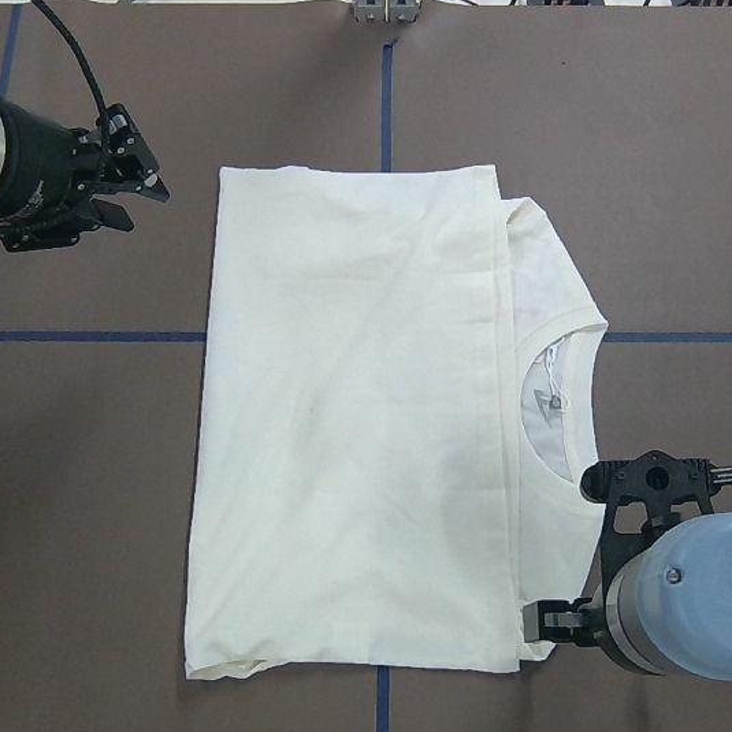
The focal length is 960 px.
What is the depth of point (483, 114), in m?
0.989
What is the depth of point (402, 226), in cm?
91.8
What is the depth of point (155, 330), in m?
0.899
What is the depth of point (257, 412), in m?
0.852
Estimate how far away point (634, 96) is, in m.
1.002
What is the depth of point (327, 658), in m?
0.789
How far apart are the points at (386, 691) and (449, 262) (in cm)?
40.4
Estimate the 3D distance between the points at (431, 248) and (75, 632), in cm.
47.0
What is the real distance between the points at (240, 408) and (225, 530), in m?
0.116
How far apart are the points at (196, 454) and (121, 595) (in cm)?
13.8
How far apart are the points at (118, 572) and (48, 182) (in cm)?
34.5
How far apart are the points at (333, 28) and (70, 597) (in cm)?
64.9
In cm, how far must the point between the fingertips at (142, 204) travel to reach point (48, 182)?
15.1
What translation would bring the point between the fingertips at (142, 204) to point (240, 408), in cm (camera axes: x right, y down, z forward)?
6.1, 15.8, 9.5
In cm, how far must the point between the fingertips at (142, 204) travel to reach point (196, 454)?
22.1
